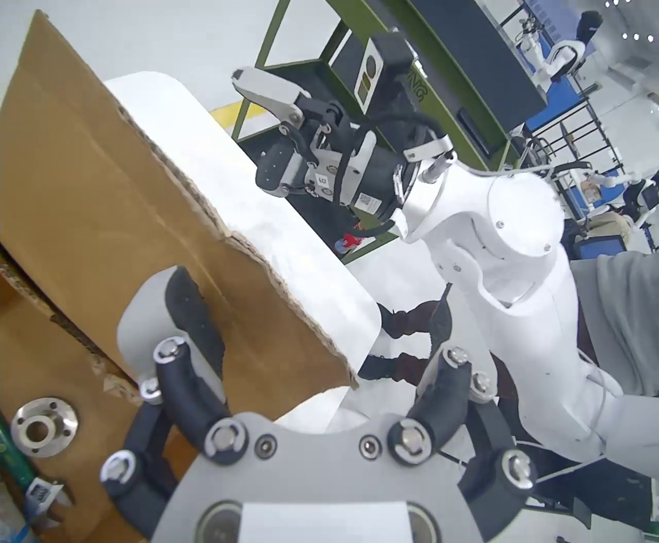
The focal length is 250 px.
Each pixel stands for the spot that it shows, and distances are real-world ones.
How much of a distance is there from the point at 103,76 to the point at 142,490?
4.823 feet

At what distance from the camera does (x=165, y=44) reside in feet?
3.578

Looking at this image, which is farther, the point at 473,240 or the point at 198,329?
the point at 473,240

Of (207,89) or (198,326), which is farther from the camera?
(207,89)

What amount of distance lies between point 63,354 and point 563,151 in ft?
17.135

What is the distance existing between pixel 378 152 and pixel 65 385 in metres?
0.383

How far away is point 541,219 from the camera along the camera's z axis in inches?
7.60

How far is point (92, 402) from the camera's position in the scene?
0.789ft

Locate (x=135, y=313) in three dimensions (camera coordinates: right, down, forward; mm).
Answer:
(-67, 14, 86)

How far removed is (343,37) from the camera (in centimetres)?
79.4

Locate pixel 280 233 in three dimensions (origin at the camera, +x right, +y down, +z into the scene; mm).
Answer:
(-68, -69, 419)

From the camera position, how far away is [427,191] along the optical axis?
7.95 inches

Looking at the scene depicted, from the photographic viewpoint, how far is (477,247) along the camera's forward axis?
21.7cm

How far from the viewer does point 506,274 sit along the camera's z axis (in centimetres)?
22.1

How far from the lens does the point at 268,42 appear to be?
0.627 m

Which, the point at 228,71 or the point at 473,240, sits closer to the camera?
the point at 473,240

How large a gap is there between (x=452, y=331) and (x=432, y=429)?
0.147ft

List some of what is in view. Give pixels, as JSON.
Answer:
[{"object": "round silver metal flange", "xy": [44, 424]}]
